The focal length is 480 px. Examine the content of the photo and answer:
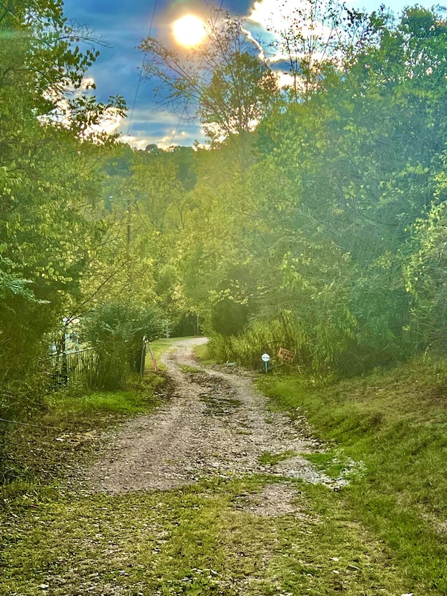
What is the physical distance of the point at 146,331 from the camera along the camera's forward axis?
18484 mm

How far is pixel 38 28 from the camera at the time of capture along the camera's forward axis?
8602 mm

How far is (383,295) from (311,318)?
3779mm

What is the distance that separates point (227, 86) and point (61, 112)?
16.4 metres

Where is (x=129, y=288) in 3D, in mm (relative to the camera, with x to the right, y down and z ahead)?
(-3945, -411, 20141)

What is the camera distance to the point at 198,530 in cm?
588

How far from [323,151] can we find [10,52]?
7929 millimetres

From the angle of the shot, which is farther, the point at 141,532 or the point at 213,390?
the point at 213,390

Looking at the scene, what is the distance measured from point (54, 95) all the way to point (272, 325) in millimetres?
14111

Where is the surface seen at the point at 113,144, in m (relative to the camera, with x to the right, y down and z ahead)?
(-2.77, -3.85, 12.08)

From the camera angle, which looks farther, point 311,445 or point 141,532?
point 311,445

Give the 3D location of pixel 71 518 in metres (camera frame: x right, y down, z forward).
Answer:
(-2.01, 2.92, 6.35)

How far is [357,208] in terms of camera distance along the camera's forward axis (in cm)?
1212

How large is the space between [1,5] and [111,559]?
8.07 m

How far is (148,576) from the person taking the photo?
487 cm

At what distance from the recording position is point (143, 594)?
4.55m

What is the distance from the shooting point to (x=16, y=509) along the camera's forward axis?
6.59 m

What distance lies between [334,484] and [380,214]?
7.04 metres

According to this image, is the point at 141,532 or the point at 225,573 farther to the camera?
the point at 141,532

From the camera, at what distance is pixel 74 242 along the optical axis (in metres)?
10.2

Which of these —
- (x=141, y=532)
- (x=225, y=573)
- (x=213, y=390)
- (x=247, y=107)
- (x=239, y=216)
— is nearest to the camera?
(x=225, y=573)

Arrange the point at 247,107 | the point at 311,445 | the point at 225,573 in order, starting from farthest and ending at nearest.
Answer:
the point at 247,107, the point at 311,445, the point at 225,573

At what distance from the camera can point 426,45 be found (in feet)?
34.9
